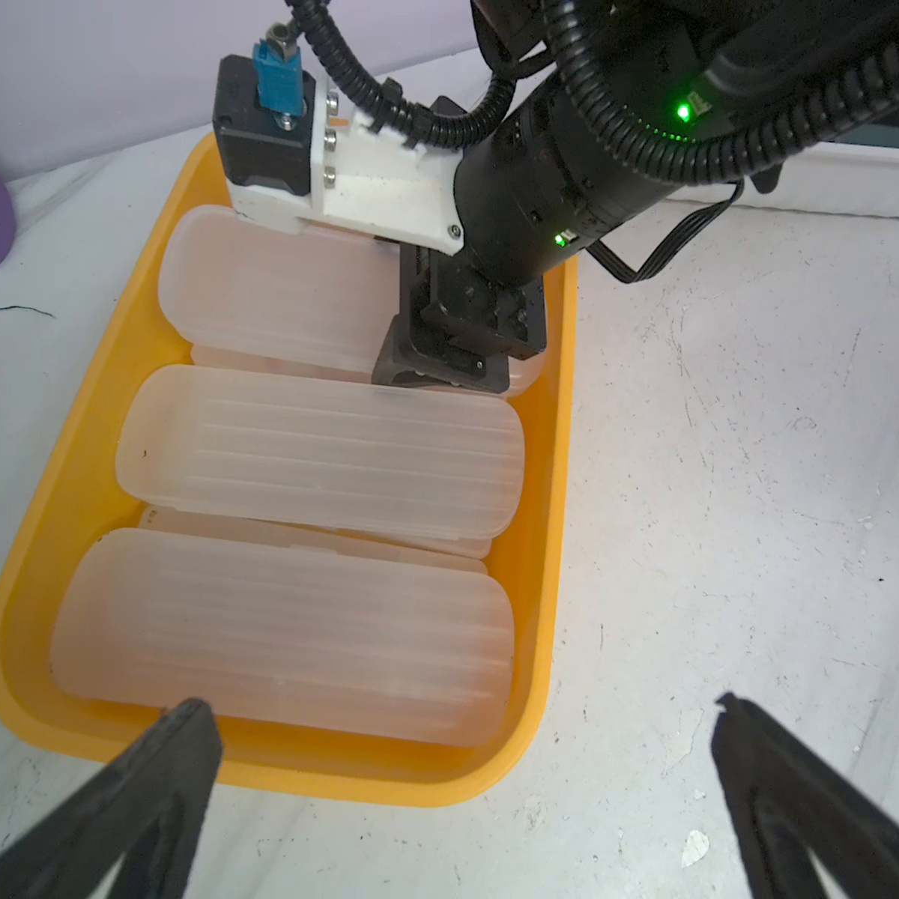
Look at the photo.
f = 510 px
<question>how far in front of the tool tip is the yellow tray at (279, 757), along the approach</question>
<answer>2.8 inches.</answer>
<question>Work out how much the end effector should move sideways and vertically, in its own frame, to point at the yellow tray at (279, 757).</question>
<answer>3.2 inches to the left, then 4.6 inches down.</answer>
